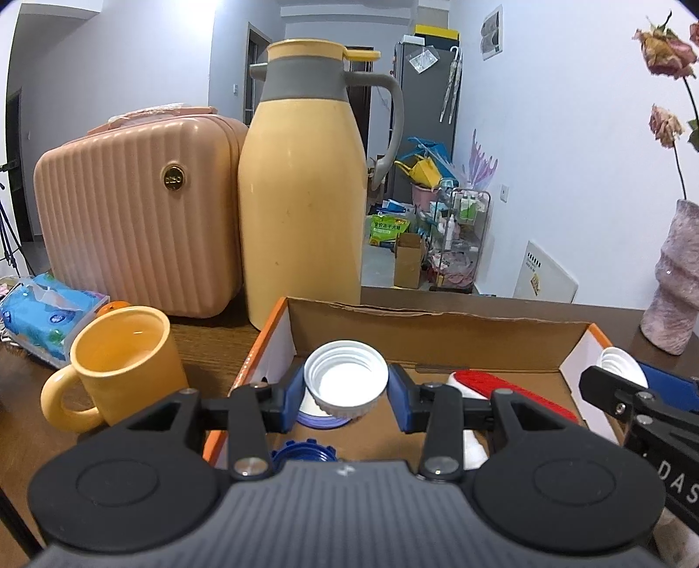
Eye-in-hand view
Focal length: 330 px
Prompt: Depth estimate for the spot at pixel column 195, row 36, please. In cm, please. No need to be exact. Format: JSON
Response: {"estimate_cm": 177}

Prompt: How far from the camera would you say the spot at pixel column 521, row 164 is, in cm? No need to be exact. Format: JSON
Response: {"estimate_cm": 137}

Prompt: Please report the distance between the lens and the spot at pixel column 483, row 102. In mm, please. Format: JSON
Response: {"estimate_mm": 1811}

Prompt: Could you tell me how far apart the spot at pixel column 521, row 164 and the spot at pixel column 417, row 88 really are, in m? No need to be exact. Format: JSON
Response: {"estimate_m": 1.51}

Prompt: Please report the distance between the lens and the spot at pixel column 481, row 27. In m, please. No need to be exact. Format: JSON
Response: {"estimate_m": 1.61}

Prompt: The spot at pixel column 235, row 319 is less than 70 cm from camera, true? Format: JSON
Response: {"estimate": true}

